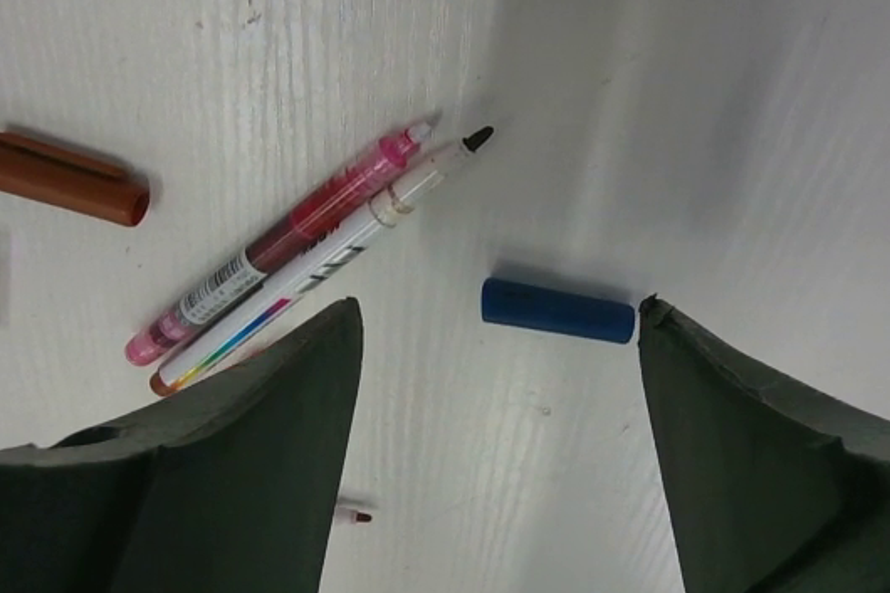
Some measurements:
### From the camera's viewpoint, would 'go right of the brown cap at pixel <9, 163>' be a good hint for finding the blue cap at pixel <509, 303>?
yes

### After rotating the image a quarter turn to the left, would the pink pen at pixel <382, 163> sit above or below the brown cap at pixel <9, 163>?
above

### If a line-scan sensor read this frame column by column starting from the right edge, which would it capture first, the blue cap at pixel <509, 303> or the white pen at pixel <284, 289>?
the blue cap

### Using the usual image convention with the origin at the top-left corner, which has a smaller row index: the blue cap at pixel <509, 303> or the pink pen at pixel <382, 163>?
the pink pen

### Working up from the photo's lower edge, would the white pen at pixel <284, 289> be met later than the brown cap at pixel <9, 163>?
no

